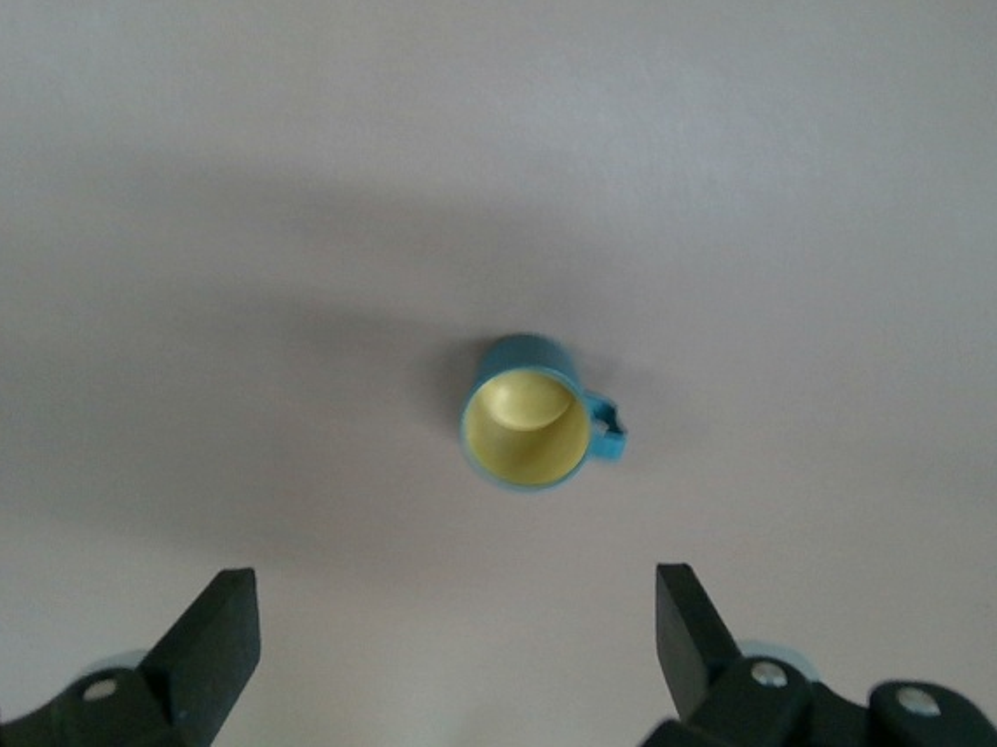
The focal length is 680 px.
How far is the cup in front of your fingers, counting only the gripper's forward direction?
33.5cm

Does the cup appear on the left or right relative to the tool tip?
right

